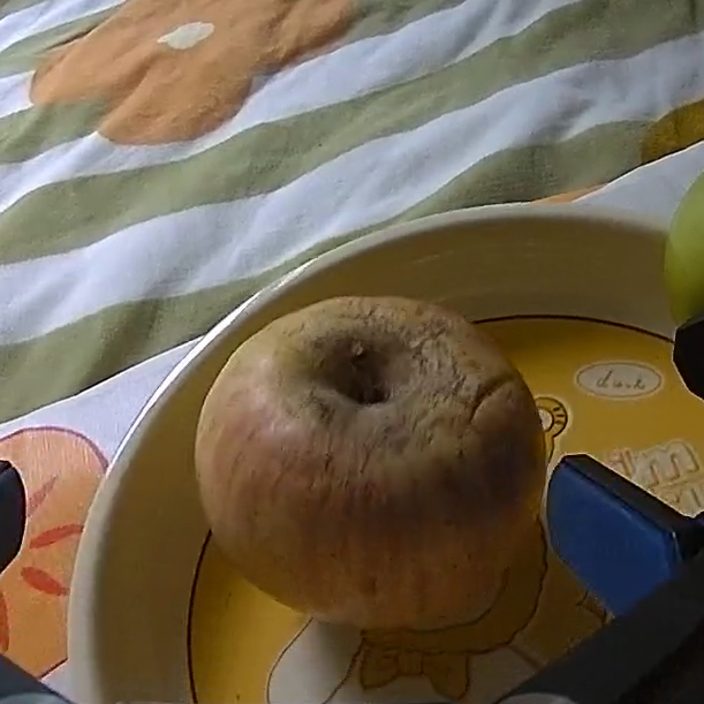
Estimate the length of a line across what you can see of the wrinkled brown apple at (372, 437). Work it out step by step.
Actual size ≈ 7.0 cm
Opposite edges: (343, 625), (395, 296)
Size in pixels = √((395 - 343)² + (625 - 296)²) = 333 px
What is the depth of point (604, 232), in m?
0.22
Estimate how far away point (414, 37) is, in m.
0.68
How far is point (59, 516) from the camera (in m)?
0.24
